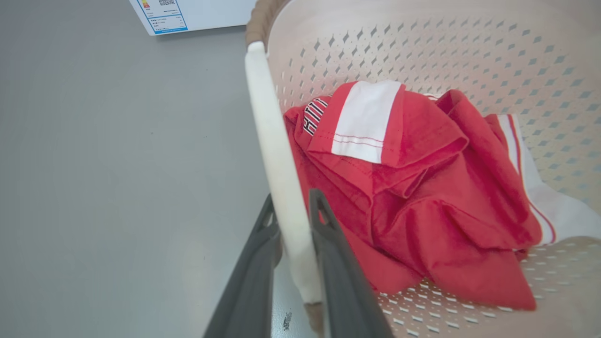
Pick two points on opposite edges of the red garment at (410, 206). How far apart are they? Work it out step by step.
Physical span ≈ 14.8 cm
Endpoints: (404, 289), (419, 94)
Apparent span = √((419 - 404)² + (289 - 94)²) = 196 px
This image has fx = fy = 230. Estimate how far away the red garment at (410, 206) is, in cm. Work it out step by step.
Distance = focal length × physical span / apparent span = 230 × 14.8 / 196 = 17.4 cm
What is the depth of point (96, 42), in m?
0.278
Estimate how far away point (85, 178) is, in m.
0.228
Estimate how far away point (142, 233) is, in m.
0.219
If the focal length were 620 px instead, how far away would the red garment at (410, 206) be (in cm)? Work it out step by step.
Distance = focal length × physical span / apparent span = 620 × 14.8 / 196 = 46.8 cm
